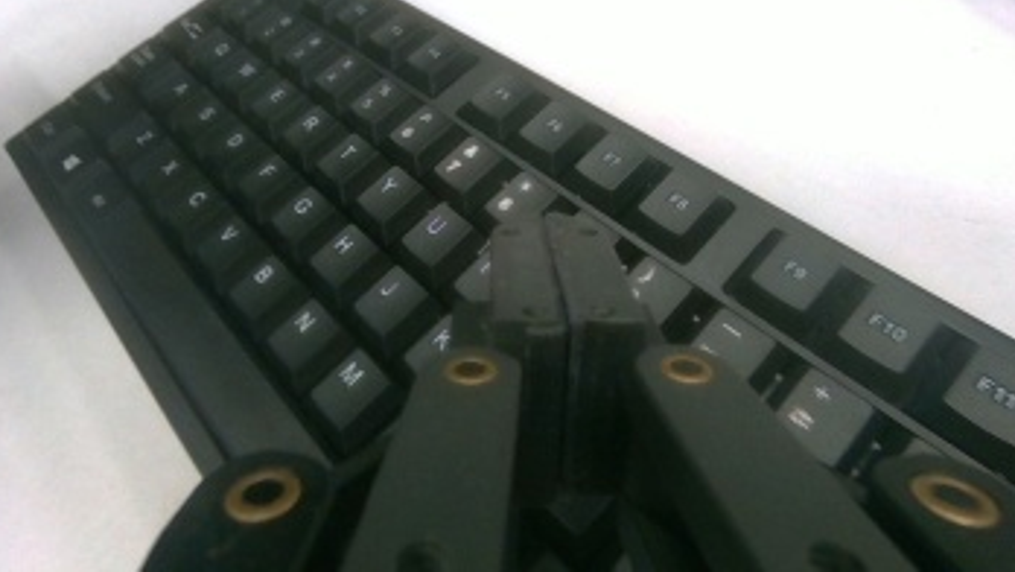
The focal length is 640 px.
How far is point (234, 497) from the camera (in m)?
0.06
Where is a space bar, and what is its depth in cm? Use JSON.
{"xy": [234, 404], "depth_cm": 14.0}
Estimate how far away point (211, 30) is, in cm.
22.0
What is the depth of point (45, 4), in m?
0.29
